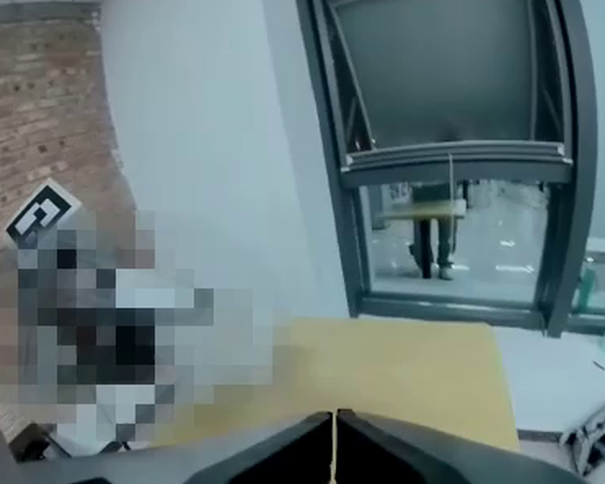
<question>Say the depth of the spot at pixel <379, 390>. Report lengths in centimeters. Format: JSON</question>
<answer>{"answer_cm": 35}</answer>
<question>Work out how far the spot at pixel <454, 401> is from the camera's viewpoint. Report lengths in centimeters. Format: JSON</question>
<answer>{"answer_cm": 28}</answer>
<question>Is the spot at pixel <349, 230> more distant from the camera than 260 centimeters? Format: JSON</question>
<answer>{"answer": false}</answer>
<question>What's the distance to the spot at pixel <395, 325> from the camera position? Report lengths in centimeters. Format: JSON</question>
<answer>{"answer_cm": 51}</answer>
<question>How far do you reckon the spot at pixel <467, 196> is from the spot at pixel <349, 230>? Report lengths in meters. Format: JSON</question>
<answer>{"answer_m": 0.58}</answer>
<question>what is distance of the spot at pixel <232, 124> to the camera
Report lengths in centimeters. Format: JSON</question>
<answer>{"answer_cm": 87}</answer>
